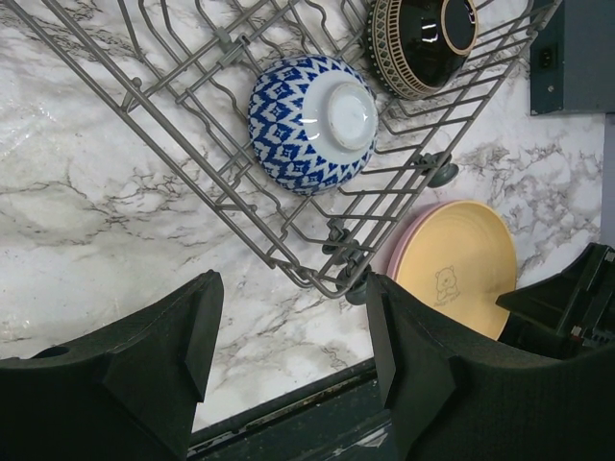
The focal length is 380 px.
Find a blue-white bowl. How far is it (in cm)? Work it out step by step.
Location: (312, 114)
Endpoints: (295, 58), (331, 187)
Span in pixels = √((331 - 295)² + (187 - 58)²) = 134 px
Real span ≈ 10.1 cm
Depth = focal length × real span / span in pixels = 380 × 10.1 / 134 = 28.6 cm
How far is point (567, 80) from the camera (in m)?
0.48
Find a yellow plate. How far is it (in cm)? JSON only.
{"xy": [457, 264], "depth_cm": 44.6}
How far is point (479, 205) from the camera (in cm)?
41.3
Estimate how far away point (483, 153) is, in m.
0.48
